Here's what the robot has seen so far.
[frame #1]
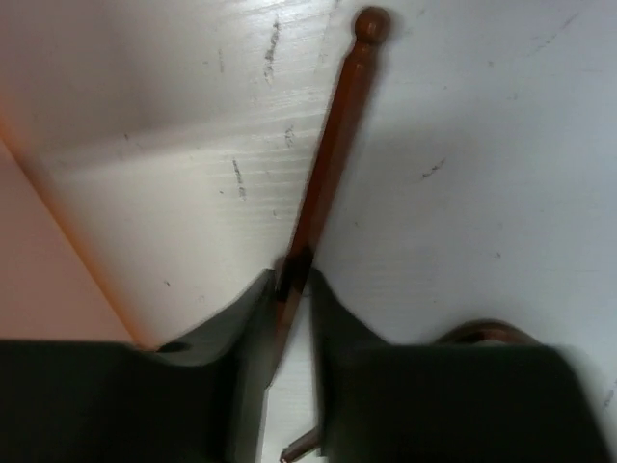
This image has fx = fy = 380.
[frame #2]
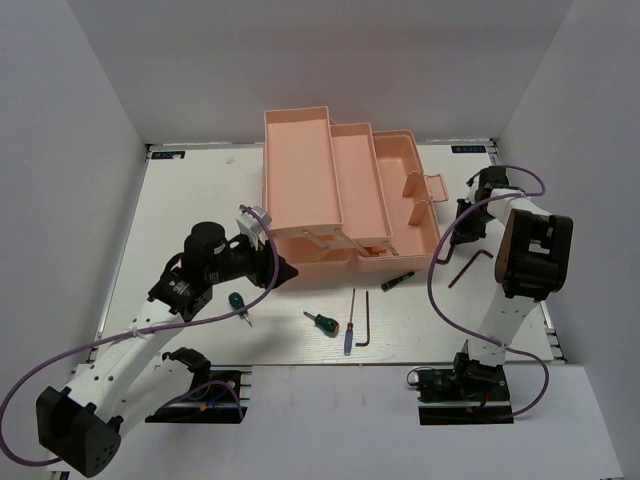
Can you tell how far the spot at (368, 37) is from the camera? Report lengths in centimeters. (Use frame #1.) 9.7 cm
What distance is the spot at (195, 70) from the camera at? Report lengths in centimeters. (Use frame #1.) 11.4 cm
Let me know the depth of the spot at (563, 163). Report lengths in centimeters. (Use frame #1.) 11.2 cm
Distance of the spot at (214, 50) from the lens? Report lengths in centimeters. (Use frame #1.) 11.0 cm
